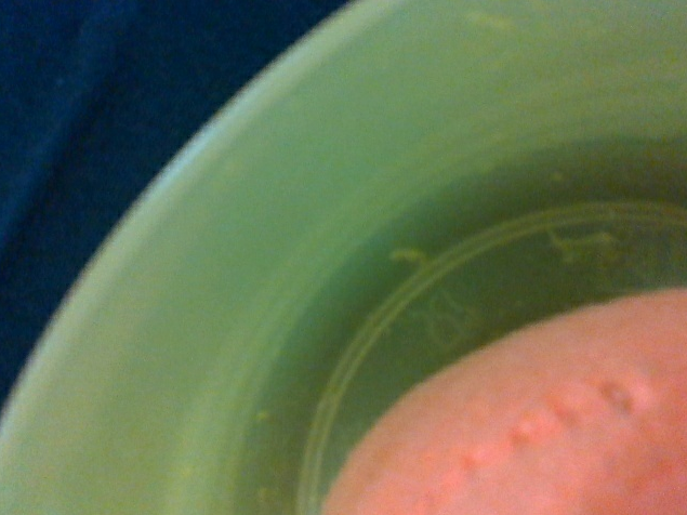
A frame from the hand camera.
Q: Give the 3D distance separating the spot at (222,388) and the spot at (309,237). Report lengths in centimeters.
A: 2
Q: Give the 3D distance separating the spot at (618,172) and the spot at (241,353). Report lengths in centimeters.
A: 5
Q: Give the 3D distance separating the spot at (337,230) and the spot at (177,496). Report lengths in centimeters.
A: 3
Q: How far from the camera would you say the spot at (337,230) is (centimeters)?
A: 7
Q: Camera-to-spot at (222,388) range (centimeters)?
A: 7
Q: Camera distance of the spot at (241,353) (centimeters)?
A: 7
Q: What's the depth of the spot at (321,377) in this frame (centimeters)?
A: 8
